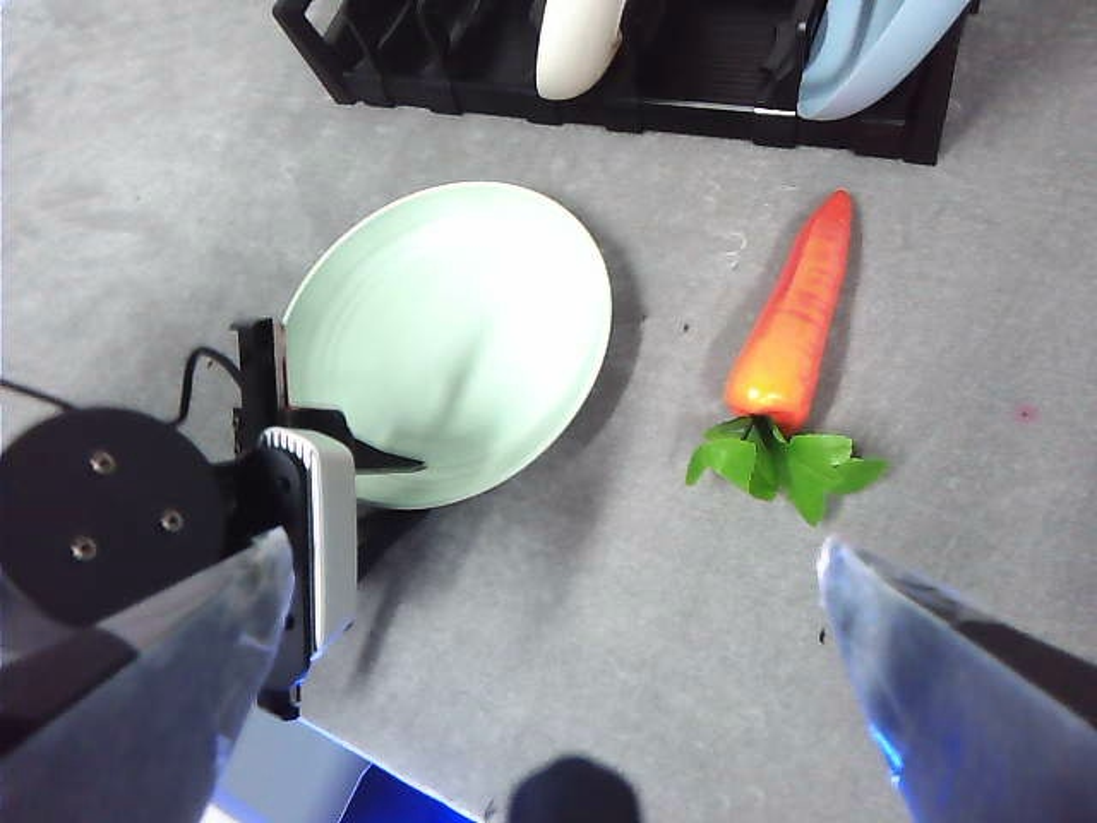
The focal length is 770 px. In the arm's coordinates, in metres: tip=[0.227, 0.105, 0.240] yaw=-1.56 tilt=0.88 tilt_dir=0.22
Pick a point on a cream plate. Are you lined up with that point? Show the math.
Cream plate: pixel (455, 326)
Where the gripper would land if lowered vertically: (690, 716)
Gap right in the image ≈ -0.121 m
Gap up in the image ≈ 0.214 m
Image right, in the arm's axes = (cos(yaw), sin(yaw)) = (cos(-1.56), sin(-1.56)) = (0.011, -1.000)
Image up, in the arm's axes = (-sin(yaw), cos(yaw)) = (1.000, 0.011)
Move = gap right * image right + gap up * image up = -0.121 * (0.011, -1.000) + 0.214 * (1.000, 0.011) = (0.213, 0.123) m
Target = tip + move = (0.227, 0.105) + (0.213, 0.123) = (0.440, 0.228) m
Length of the move = sqrt(0.213^2 + 0.123^2) = 0.246 m
Lined up (within 0.02 m)? 0.246 >= 0.02, so no
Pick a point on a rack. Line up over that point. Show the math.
Rack: pixel (686, 79)
Where the gripper would land if lowered vertically: (690, 716)
Gap right in the image ≈ 0.025 m
Gap up in the image ≈ 0.353 m
Image right, in the arm's axes = (cos(yaw), sin(yaw)) = (cos(-1.56), sin(-1.56)) = (0.011, -1.000)
Image up, in the arm's axes = (-sin(yaw), cos(yaw)) = (1.000, 0.011)
Move = gap right * image right + gap up * image up = 0.025 * (0.011, -1.000) + 0.353 * (1.000, 0.011) = (0.353, -0.021) m
Target = tip + move = (0.227, 0.105) + (0.353, -0.021) = (0.580, 0.084) m
Length of the move = sqrt(0.353^2 + (-0.021)^2) = 0.354 m
Lined up before the move (within 0.02 m)? 0.354 >= 0.02, so no
